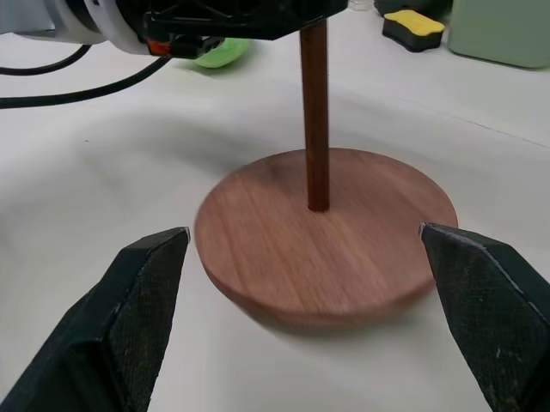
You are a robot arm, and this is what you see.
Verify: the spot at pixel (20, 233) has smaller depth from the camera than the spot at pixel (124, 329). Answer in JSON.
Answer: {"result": false}
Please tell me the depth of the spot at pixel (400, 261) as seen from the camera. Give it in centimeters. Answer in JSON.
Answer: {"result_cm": 16.2}
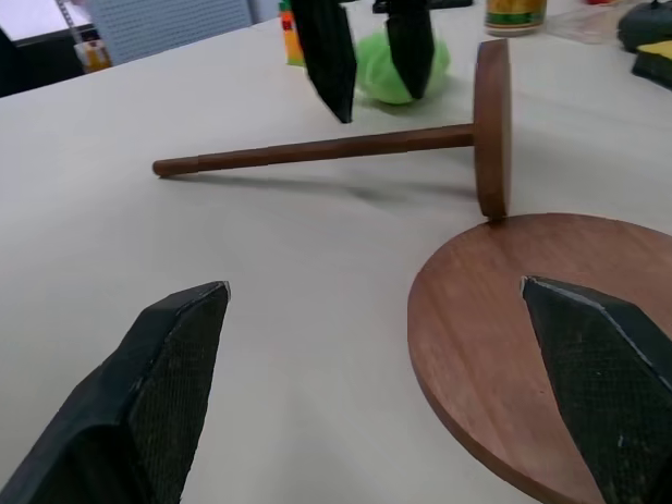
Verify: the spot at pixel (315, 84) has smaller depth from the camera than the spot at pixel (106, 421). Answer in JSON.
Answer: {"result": false}
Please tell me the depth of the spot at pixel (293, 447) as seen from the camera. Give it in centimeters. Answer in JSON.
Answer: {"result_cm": 14.3}
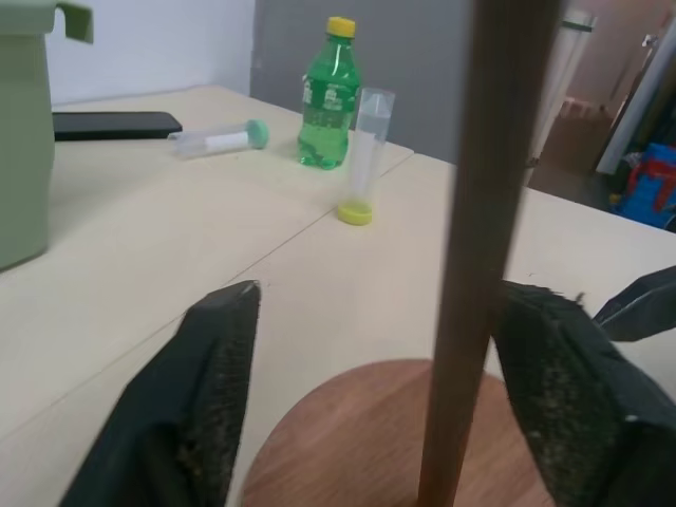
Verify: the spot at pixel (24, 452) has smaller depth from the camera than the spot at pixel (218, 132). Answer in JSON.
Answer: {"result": true}
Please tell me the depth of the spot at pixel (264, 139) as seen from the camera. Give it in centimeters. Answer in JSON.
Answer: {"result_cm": 52.0}
